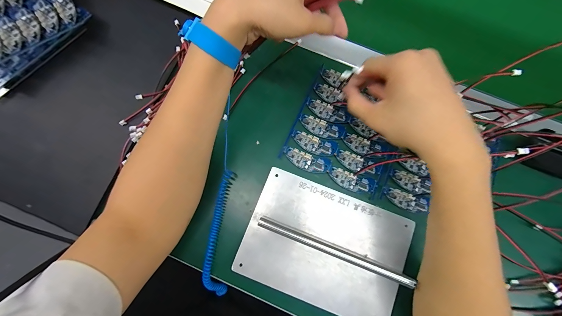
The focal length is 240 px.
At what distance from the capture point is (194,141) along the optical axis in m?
0.245

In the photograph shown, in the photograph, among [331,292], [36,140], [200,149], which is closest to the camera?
[200,149]

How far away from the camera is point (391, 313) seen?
0.290 meters

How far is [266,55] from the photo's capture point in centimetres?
37.0

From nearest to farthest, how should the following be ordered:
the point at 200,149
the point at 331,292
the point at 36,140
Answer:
the point at 200,149
the point at 331,292
the point at 36,140

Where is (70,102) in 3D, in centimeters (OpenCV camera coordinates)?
(-31.1, -8.2, 35.7)

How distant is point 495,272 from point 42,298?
0.359m

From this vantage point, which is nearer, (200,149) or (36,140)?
(200,149)

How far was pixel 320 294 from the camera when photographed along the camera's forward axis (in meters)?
0.292

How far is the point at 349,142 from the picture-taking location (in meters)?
0.338

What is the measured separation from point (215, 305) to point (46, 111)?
42.1cm

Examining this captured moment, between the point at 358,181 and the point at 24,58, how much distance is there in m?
0.501

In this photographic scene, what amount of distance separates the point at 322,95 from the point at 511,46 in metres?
0.950

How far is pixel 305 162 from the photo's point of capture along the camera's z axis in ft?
1.077

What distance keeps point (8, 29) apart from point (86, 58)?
9.3 centimetres

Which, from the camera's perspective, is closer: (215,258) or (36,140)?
(215,258)

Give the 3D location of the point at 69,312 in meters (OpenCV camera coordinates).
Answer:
(-0.158, 0.116, 0.181)

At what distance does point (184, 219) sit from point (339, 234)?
0.623ft

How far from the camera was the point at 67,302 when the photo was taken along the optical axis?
0.595 feet

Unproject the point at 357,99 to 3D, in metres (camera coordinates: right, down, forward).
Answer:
(0.082, -0.063, 0.260)

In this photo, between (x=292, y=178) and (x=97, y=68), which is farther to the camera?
(x=97, y=68)

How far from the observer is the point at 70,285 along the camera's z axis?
187 millimetres

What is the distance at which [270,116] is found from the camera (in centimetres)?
34.9
